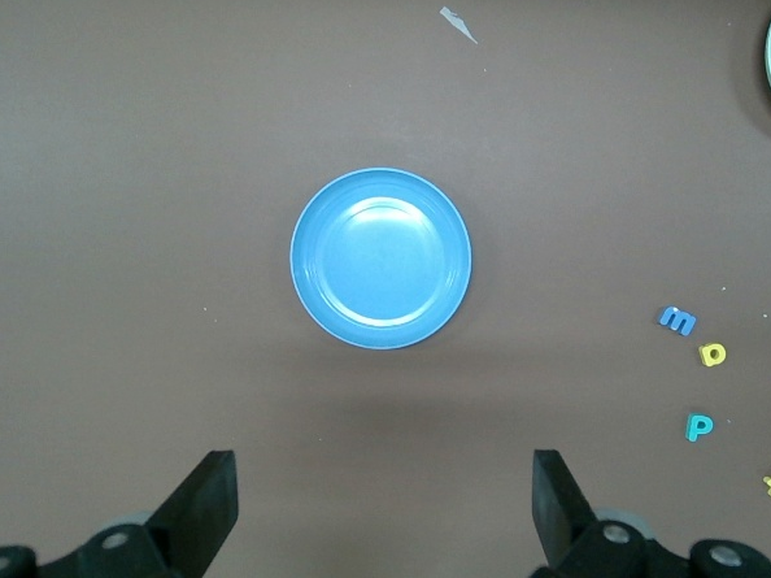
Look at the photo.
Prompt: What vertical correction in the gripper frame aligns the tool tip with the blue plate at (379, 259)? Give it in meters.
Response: up: 0.041 meters

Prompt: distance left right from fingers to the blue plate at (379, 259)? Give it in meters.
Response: left: 0.034 meters

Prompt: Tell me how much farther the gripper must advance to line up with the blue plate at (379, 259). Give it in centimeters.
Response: 40.6 centimeters

